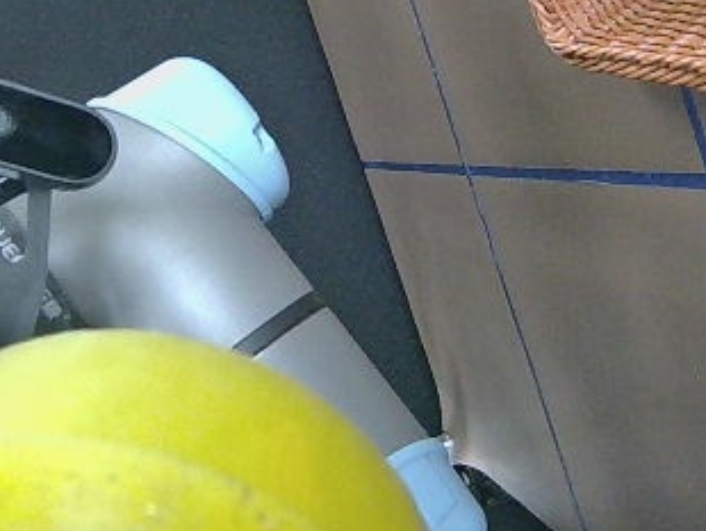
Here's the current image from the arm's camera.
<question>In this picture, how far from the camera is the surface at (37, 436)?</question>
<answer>11.7 cm</answer>
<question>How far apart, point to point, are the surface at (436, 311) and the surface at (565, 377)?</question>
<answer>36.3 cm</answer>
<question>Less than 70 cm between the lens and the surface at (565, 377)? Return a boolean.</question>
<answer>false</answer>
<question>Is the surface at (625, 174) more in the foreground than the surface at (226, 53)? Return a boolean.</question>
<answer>true</answer>
